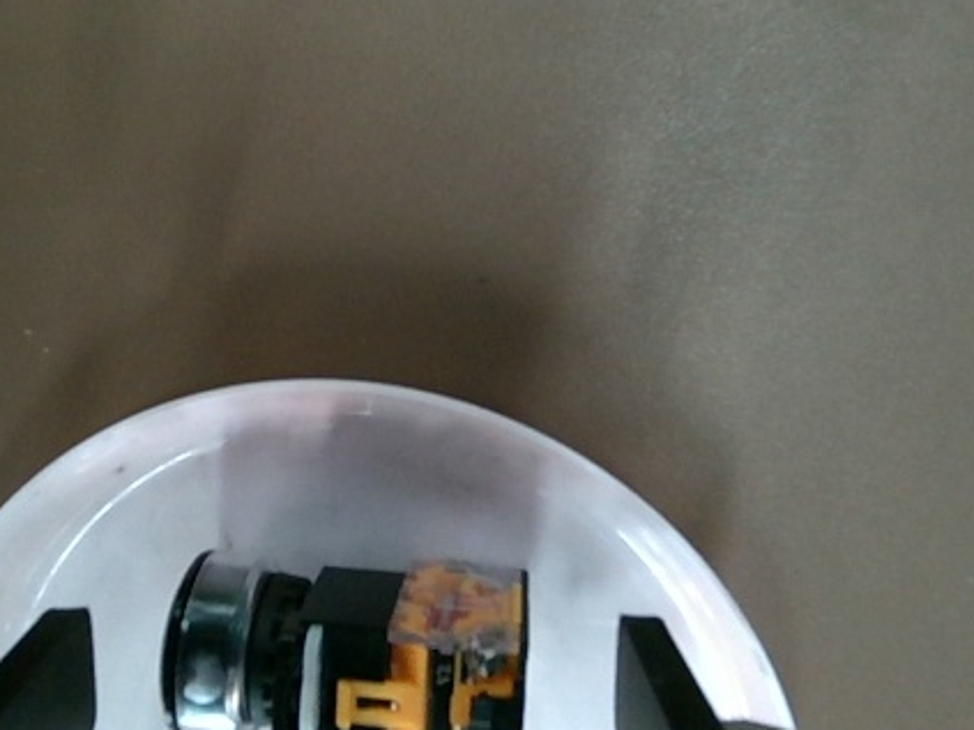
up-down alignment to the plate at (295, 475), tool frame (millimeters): 26 up
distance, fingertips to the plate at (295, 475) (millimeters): 34
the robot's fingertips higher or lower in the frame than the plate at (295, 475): lower
